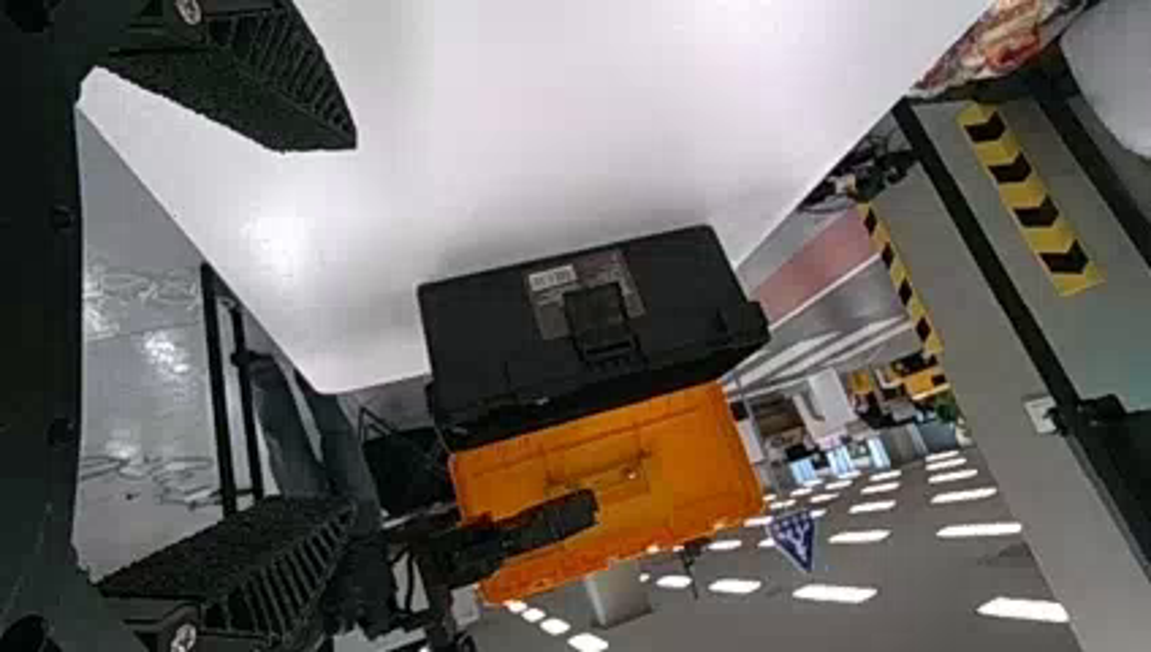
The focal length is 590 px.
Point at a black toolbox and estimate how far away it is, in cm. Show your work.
Location: (574, 332)
Edges: (433, 369), (749, 301)
Apparent span = sqrt((749 - 433)**2 + (369 - 301)**2) = 323 px
Actual span ~ 32.7 cm
Depth = focal length * actual span / apparent span = 590 * 32.7 / 323 = 59.7 cm
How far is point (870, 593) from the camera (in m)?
5.704
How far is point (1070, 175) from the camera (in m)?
2.081
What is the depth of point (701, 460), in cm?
77.0
